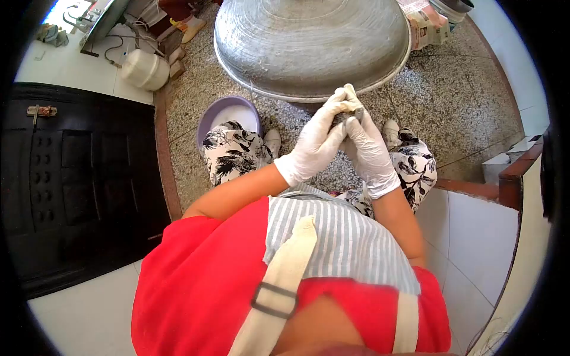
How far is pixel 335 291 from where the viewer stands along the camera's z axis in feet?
0.471

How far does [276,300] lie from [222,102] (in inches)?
33.67

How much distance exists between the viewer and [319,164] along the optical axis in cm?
26.5

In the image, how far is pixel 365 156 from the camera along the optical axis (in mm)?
247

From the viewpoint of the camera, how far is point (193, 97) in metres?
1.031

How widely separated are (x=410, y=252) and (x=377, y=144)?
203mm

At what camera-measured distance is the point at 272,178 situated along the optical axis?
28.2cm

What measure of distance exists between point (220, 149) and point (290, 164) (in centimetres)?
23.3

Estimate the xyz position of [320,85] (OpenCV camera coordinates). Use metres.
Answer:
(0.084, -0.178, 0.319)

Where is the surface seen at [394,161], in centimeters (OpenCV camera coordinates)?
(27.4, -3.6, 36.7)

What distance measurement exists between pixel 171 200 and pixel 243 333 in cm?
123.9

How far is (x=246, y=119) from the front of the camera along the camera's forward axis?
85.2 cm

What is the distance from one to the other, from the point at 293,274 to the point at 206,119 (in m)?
0.881

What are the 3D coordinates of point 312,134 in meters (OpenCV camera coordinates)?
(0.050, -0.062, 0.258)

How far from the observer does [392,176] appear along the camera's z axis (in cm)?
24.7

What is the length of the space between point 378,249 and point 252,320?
0.165 meters

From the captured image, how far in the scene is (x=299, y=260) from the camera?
0.497 ft

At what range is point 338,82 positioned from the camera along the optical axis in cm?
30.4
